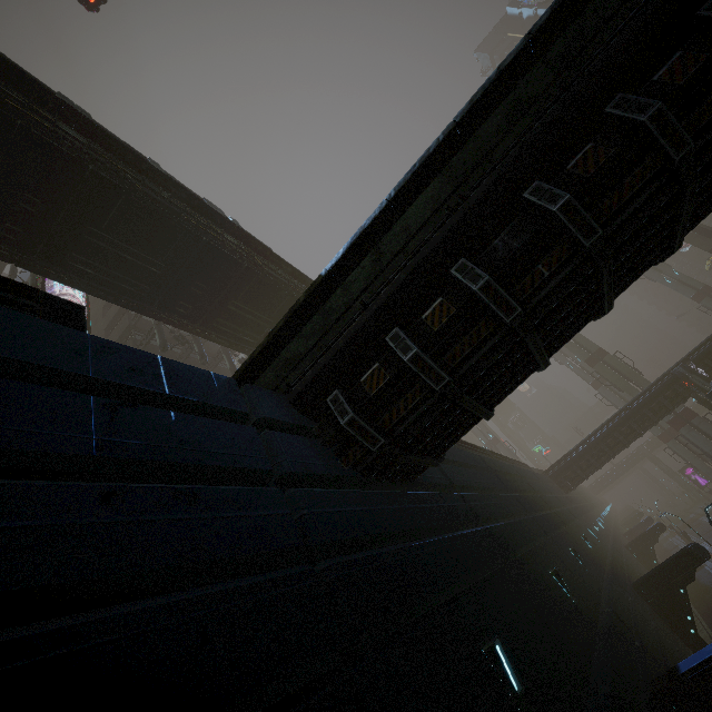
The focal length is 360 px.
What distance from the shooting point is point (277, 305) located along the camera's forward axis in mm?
18938

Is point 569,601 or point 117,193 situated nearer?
point 569,601

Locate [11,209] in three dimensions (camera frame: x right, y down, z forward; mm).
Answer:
(-11017, -4681, 11391)

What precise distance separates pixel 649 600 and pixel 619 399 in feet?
115

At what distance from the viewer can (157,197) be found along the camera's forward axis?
43.4 feet

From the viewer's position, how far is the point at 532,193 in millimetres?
4695

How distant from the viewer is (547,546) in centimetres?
1217

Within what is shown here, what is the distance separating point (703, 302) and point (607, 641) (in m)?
51.8

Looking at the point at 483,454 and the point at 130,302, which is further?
the point at 483,454

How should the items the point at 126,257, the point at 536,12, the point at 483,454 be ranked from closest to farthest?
the point at 126,257 → the point at 483,454 → the point at 536,12

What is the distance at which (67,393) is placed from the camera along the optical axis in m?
3.08

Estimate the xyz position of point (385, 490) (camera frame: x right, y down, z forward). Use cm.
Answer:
(54, 246, 653)

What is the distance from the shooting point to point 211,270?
15.9 m

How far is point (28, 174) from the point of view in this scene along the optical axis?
11047 millimetres

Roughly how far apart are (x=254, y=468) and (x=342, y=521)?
1.35 m

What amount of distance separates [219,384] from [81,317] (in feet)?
6.57

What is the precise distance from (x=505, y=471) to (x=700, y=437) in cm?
2897

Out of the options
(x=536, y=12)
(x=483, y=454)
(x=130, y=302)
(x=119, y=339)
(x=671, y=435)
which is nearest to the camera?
(x=130, y=302)

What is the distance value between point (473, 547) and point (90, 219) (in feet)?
50.9

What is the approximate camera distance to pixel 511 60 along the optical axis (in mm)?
4340

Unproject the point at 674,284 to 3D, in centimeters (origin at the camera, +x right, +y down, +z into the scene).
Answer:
(4062, -915, 4538)

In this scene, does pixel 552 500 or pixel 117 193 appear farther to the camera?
pixel 552 500

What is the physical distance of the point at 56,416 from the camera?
285cm
